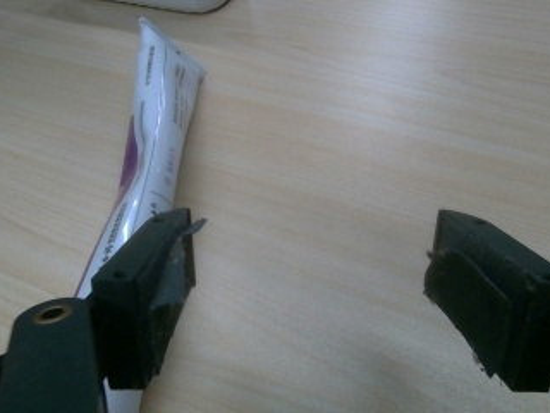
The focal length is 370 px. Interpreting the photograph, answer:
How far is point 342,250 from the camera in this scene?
155mm

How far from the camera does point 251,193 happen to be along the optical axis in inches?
6.93

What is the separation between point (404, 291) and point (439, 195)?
0.052 meters

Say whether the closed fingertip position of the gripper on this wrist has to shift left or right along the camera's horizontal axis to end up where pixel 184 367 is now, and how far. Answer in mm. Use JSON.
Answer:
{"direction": "left", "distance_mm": 41}

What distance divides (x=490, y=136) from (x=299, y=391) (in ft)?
0.502

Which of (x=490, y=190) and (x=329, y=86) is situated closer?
(x=490, y=190)

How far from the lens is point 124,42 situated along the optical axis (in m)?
0.269

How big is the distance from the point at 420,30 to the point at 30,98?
25.8cm

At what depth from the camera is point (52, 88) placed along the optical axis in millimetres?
240

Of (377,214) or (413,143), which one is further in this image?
(413,143)

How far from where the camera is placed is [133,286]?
0.213ft

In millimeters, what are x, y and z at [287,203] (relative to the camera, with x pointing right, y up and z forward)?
(6, 1, 171)

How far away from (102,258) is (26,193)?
116 millimetres

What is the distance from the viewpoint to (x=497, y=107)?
0.653 ft

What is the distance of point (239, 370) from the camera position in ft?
0.424

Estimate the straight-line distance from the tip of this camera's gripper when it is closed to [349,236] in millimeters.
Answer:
51

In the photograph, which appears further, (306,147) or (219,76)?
(219,76)

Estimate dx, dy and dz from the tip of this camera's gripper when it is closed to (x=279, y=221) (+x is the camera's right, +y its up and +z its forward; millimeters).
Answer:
(-8, 0, 53)

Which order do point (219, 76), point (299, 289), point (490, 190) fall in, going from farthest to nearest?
point (219, 76) → point (490, 190) → point (299, 289)

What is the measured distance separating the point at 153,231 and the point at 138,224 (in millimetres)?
50

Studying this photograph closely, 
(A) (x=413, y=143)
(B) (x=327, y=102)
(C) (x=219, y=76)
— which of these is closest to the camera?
(A) (x=413, y=143)

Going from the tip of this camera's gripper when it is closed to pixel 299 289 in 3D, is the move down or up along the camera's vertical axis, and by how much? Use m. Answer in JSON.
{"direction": "down", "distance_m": 0.026}

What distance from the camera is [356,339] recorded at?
0.133m

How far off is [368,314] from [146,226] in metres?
0.089

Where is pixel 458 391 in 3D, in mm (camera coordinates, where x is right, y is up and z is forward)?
(60, -60, 120)

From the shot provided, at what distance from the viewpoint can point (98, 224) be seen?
172 millimetres

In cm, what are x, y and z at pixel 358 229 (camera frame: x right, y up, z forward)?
(3.6, -1.0, 16.0)
